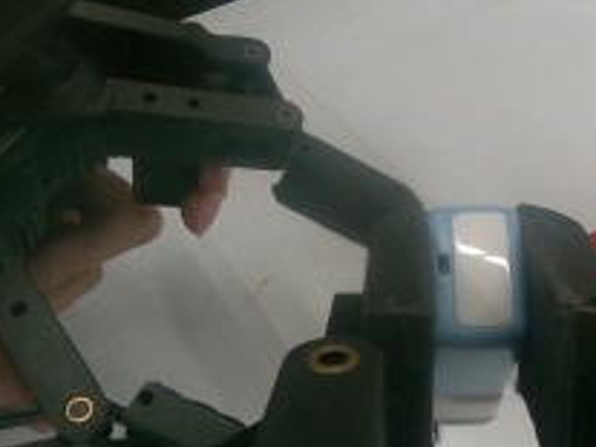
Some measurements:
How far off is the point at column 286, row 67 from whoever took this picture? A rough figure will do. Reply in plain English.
The distance between the lens and the point at column 286, row 67 is 39 centimeters.

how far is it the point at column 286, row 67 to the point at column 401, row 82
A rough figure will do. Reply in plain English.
Between the point at column 286, row 67 and the point at column 401, row 82, the distance is 8 centimeters.

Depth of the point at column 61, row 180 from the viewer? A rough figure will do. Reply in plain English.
The point at column 61, row 180 appears at a camera distance of 16 centimeters.

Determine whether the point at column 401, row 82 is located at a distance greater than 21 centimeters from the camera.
Yes

